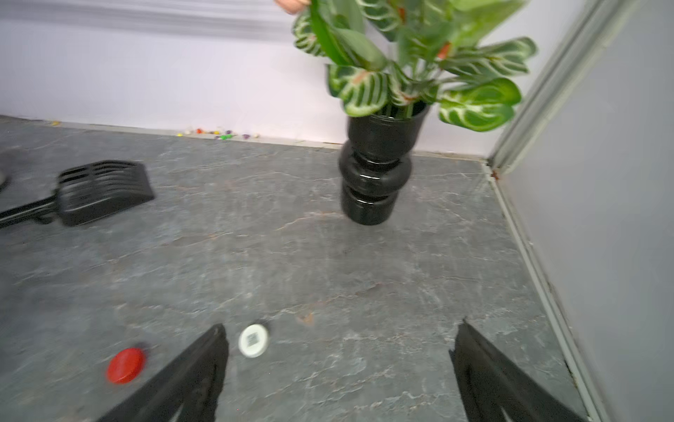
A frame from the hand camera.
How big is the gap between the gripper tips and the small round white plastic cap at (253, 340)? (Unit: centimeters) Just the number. 21.5
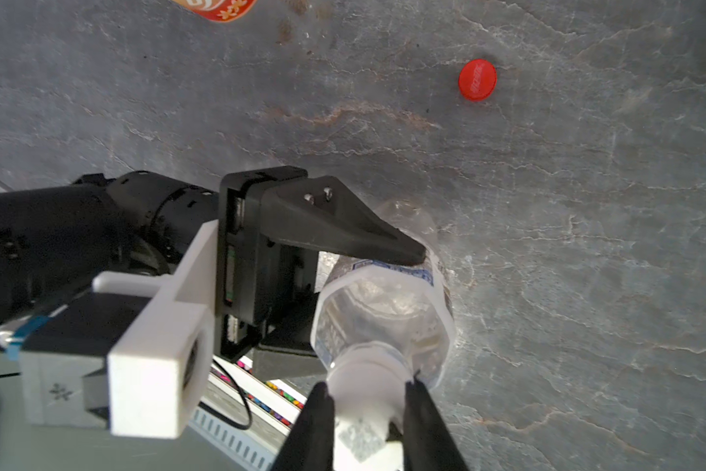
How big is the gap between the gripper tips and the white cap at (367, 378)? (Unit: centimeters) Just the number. 0.7
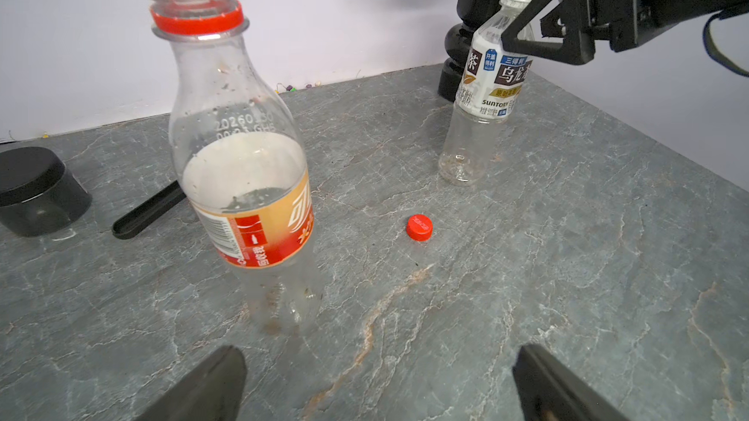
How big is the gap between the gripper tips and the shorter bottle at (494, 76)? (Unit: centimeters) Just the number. 29.2
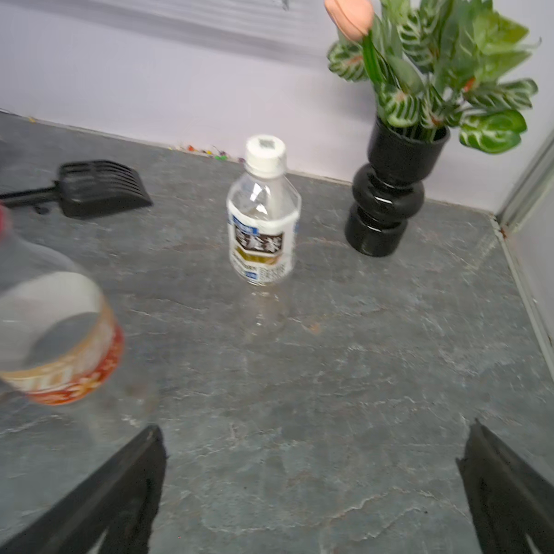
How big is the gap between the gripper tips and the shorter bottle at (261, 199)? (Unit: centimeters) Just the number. 18.3
